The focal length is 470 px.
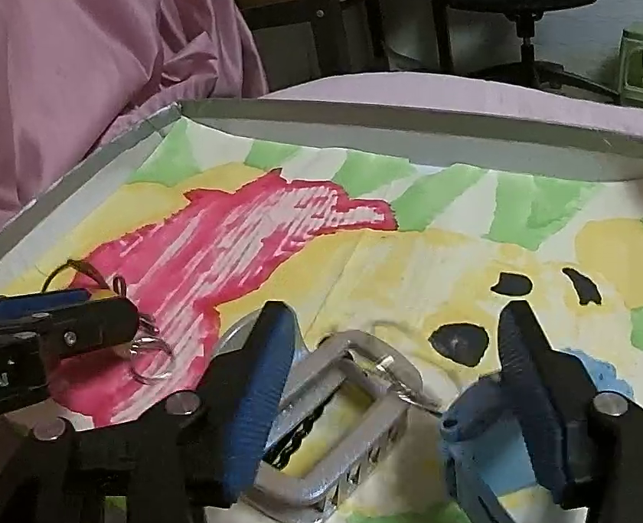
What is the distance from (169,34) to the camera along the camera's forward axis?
2.555ft

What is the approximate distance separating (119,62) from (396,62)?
1.446 m

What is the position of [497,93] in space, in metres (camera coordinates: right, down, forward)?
(0.157, -0.151, 0.385)

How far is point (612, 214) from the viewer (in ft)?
0.690

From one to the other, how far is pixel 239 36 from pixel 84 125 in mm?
387

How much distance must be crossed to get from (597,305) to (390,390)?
10.4cm

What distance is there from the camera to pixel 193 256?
0.243 meters

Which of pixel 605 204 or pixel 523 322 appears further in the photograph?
pixel 605 204

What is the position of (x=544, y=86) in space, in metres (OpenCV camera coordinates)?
(0.835, -0.647, 1.541)

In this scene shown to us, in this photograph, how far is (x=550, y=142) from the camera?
24.1 centimetres

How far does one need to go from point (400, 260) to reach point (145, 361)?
0.124 m

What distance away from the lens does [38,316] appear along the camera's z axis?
0.141 metres

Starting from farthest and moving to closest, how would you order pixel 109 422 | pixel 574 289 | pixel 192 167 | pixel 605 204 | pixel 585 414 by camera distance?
1. pixel 192 167
2. pixel 605 204
3. pixel 574 289
4. pixel 109 422
5. pixel 585 414

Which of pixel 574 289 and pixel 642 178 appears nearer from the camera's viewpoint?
pixel 574 289

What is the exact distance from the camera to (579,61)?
5.272 feet

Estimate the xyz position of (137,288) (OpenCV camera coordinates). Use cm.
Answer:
(-9.5, 1.6, 23.1)

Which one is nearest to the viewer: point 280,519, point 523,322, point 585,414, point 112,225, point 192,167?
point 585,414

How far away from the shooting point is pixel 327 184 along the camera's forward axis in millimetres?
275

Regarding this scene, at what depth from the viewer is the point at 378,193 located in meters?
0.262

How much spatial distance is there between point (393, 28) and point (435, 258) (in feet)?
6.361

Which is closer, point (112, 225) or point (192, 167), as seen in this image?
point (112, 225)

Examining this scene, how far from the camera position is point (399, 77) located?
17.09 inches

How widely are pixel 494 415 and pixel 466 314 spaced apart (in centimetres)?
8.0
